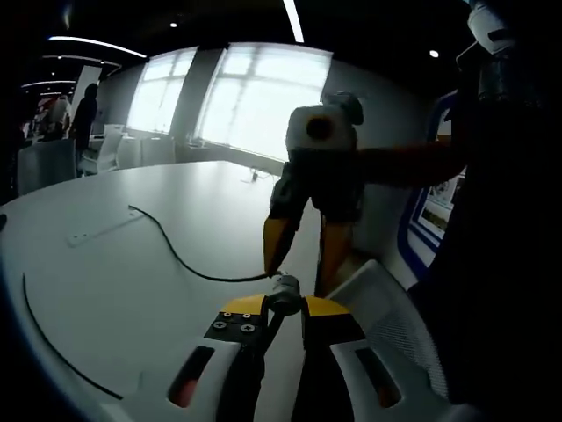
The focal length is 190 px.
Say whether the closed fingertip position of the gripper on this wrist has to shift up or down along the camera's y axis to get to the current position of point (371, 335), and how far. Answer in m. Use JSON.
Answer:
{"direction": "down", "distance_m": 0.149}

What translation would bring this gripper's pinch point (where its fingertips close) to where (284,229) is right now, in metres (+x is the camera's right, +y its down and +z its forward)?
(-0.004, -0.044, 0.039)

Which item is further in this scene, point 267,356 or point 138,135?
point 138,135

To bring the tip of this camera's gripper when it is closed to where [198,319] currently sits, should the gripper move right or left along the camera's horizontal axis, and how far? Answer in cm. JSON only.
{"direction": "left", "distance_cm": 15.5}

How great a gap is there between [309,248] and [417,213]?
5.733ft

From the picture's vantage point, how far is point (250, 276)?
42.5 centimetres

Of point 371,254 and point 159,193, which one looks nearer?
point 159,193

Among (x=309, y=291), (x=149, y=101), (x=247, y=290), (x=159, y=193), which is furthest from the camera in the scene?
(x=149, y=101)

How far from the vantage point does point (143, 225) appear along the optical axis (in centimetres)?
44.6

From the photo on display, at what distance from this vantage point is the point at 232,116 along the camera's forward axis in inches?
97.71

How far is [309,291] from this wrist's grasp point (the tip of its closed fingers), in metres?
0.349

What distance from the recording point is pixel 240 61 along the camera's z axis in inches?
87.76

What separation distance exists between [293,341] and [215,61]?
3.689 metres

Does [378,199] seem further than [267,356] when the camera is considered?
Yes

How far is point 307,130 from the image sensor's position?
6.76 inches

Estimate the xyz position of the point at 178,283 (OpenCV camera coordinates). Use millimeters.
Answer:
(-220, 147, 321)

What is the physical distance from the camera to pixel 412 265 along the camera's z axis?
5.088 ft

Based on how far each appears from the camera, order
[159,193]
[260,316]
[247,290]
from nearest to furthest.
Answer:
[260,316] → [247,290] → [159,193]

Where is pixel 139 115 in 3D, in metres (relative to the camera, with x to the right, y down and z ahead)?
(-3.411, -2.276, 2.909)

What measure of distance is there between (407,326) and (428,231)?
1.760 meters

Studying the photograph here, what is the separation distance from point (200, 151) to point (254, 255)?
2486 millimetres

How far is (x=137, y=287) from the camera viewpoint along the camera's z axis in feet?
0.846

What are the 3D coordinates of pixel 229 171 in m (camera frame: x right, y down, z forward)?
(-0.476, -0.354, 1.542)

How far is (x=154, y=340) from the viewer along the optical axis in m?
0.183

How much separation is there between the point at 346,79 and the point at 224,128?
1.921 m

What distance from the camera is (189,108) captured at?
8.459 feet

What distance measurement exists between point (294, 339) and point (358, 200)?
0.277 meters
